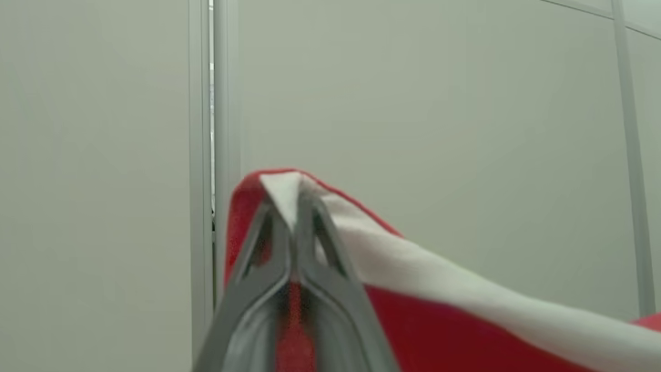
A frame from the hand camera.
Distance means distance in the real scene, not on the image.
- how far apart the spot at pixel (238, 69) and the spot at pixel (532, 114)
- roughly 26.1 inches
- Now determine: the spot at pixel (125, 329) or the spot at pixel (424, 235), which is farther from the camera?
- The spot at pixel (424, 235) is further.
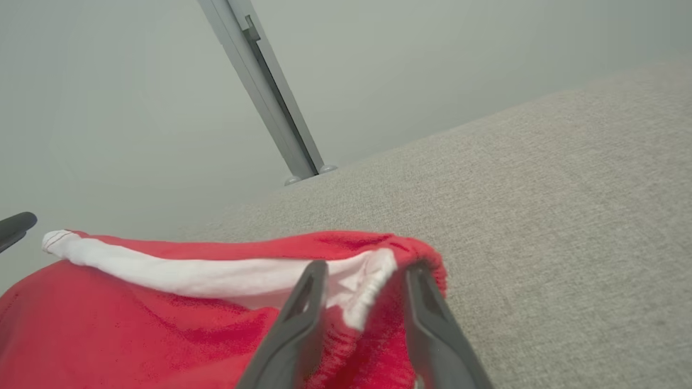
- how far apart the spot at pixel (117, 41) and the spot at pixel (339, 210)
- roughly 21.1 inches
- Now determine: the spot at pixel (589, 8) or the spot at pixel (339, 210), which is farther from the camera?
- The spot at pixel (589, 8) is further.
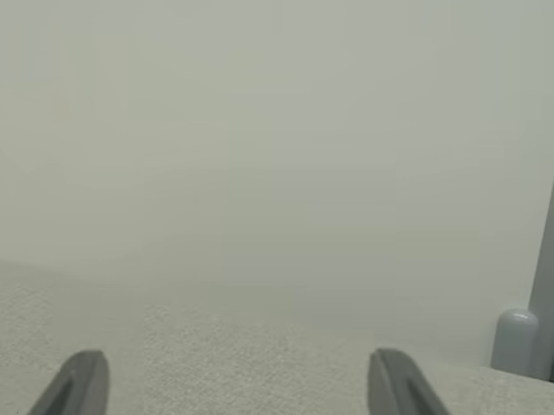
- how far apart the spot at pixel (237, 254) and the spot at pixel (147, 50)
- roughly 10.2 inches
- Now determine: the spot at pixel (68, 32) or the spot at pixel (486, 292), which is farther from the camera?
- The spot at pixel (68, 32) is further.
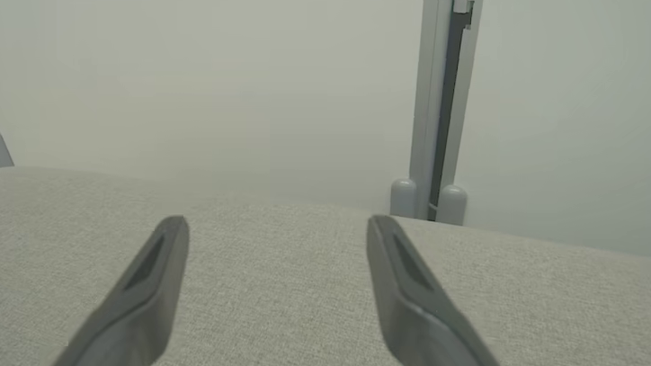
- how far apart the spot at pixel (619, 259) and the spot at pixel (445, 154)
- roughly 13.6 inches
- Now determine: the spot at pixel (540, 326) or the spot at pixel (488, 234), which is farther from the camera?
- The spot at pixel (488, 234) is further.
